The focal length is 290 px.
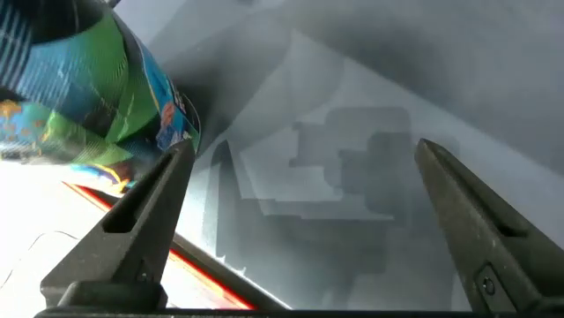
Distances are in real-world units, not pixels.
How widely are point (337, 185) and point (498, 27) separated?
151 millimetres

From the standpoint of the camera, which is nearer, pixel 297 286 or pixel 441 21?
pixel 297 286

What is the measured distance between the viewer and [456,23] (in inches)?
7.48

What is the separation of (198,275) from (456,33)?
8.52 inches

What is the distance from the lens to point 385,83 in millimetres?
178

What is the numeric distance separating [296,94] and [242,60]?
0.137 feet

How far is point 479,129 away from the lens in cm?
17.2

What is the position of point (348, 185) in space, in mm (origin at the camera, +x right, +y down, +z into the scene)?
(37, 12, 163)

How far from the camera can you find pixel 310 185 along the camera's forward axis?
165 millimetres

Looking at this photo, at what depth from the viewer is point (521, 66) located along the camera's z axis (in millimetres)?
183

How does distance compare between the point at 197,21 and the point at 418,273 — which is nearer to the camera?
the point at 418,273

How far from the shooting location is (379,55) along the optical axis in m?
0.18

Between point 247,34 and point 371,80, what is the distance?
3.32 inches

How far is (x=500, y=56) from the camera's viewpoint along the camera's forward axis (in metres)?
0.18

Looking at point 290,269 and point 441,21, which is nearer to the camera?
point 290,269

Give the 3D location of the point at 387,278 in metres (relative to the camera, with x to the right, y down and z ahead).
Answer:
(0.053, 0.058, 0.149)

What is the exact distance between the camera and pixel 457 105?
0.17 meters

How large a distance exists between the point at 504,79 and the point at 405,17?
2.85 inches

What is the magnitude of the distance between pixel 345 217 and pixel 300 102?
7.2 centimetres

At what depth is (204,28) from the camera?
189mm

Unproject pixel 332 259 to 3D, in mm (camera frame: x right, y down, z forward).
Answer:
(26, 49, 152)
